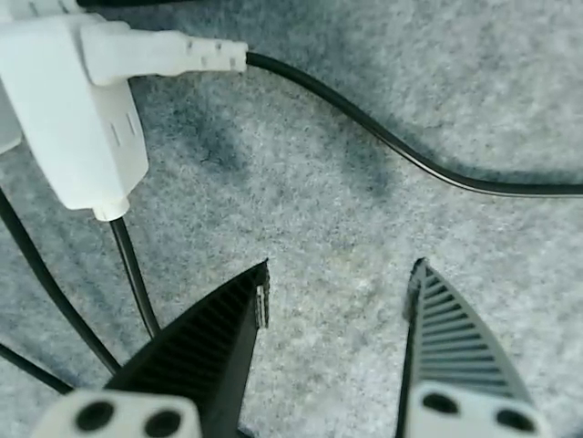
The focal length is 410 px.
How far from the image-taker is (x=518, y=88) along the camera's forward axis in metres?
0.146

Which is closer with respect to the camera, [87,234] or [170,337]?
[170,337]

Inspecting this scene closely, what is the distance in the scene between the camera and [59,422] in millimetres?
72

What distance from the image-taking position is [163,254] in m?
0.184

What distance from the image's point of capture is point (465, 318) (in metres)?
0.101

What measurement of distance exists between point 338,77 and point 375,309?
0.098 meters

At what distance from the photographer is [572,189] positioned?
0.152m

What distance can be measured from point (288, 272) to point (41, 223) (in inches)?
4.47

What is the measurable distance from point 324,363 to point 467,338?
4.32 inches

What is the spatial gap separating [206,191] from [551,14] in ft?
0.458

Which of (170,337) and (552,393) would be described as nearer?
(170,337)

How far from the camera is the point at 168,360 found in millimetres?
92

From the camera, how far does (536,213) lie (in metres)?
0.159

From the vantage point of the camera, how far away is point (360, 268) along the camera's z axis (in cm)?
17.5

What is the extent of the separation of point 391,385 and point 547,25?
158 millimetres

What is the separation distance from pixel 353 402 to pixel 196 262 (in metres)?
0.101

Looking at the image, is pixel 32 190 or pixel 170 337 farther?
pixel 32 190

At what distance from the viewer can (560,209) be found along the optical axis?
0.516ft

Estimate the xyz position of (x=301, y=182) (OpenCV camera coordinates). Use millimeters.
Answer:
(4, -14, 166)

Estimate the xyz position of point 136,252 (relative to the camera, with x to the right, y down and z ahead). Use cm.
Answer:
(-7.0, 1.6, 18.6)

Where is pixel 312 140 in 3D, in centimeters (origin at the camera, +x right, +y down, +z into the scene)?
(0.8, -3.0, 16.1)
